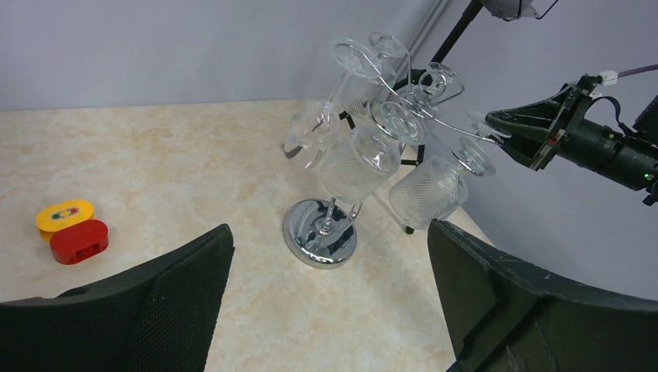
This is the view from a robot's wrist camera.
pixel 192,322 depth from viewpoint (m): 0.105
true distance pixel 132,190 to pixel 139,246 (m): 0.105
camera depth of pixel 164,118 (m): 0.665
